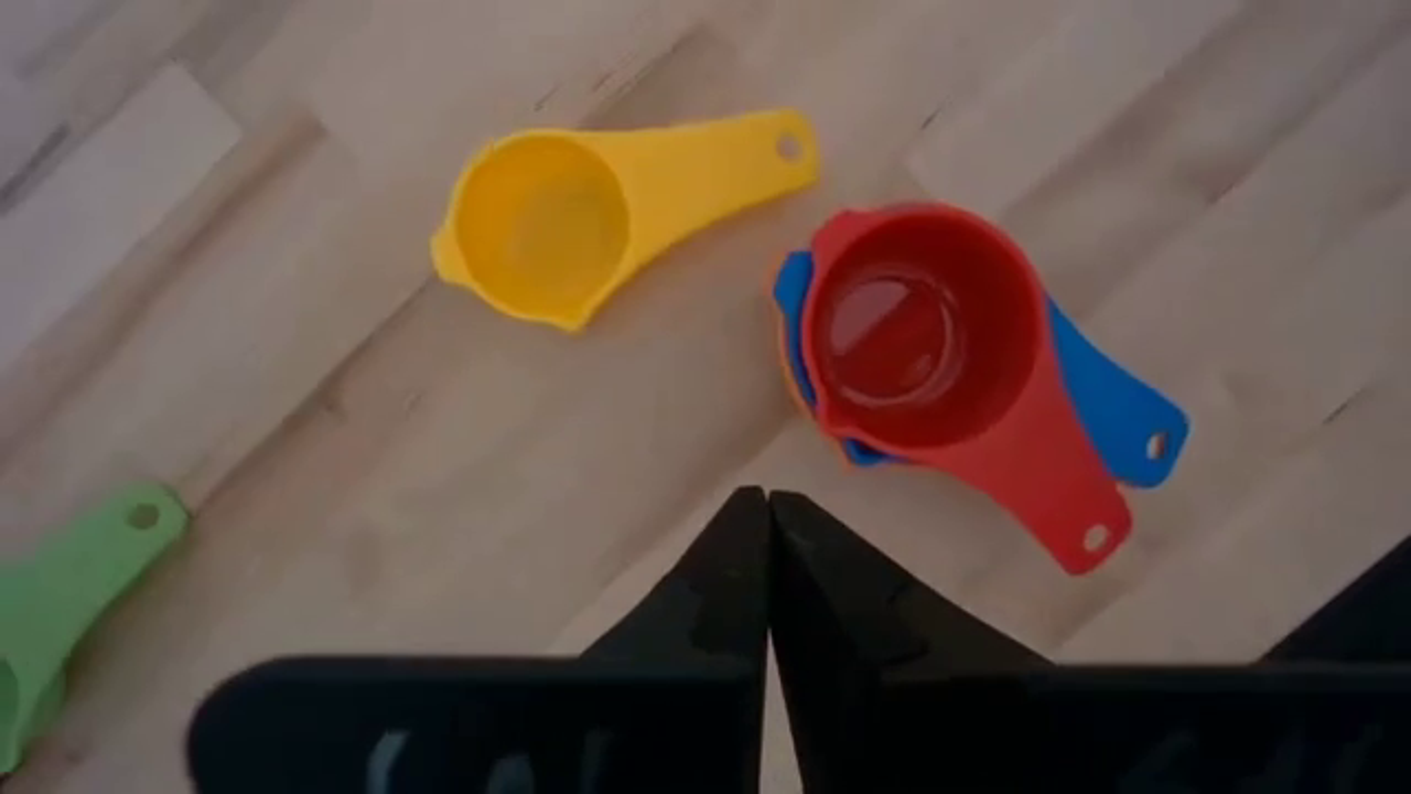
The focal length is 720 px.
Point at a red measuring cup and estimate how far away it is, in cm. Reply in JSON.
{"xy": [916, 331], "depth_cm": 25.8}
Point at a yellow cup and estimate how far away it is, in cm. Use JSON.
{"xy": [541, 221], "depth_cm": 27.5}
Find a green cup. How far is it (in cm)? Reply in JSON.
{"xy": [54, 607], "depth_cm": 27.0}
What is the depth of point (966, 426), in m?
0.228
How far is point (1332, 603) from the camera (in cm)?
28.1
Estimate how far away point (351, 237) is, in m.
0.283
